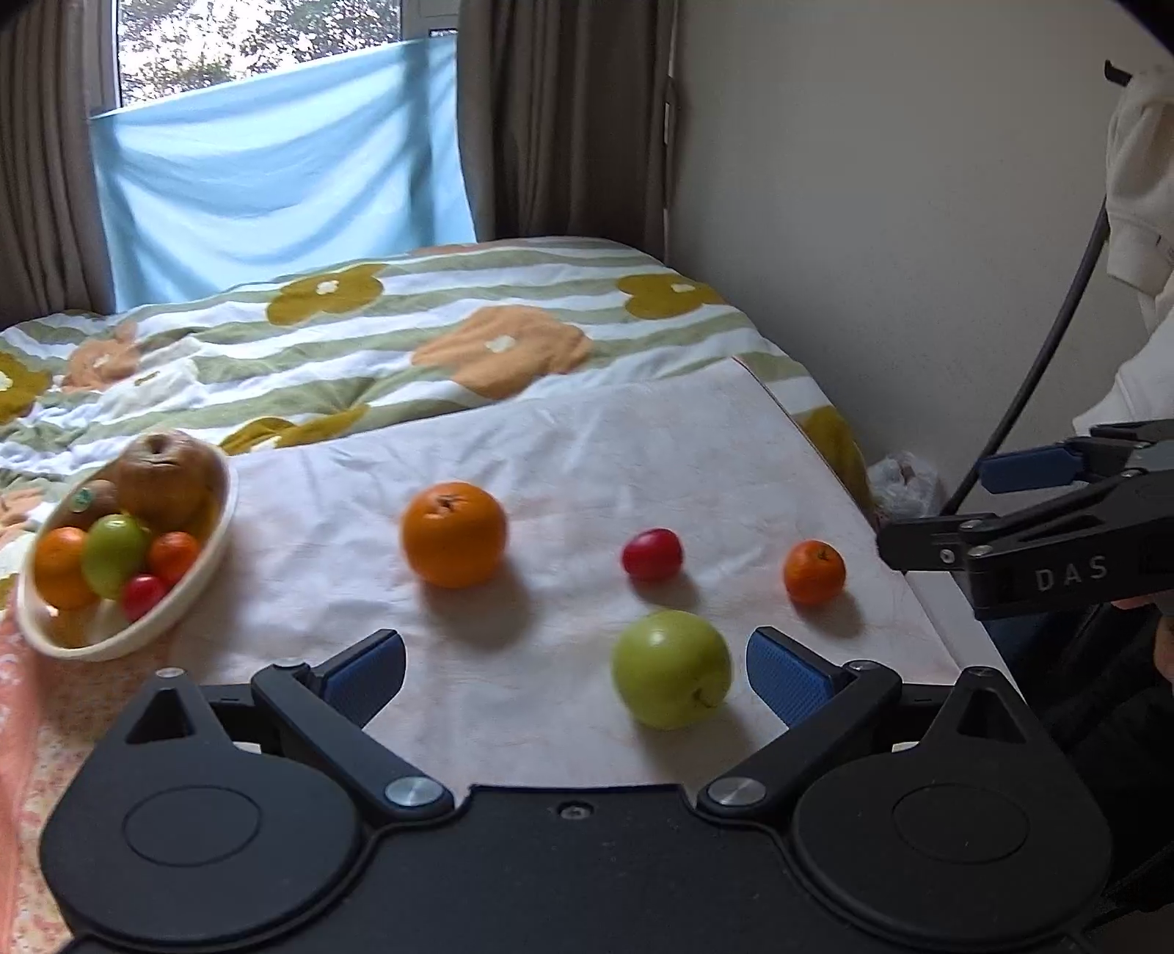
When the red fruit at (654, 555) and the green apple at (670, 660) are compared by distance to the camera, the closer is the green apple.
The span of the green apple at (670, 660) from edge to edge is 51 mm.
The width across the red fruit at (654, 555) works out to 35 mm.
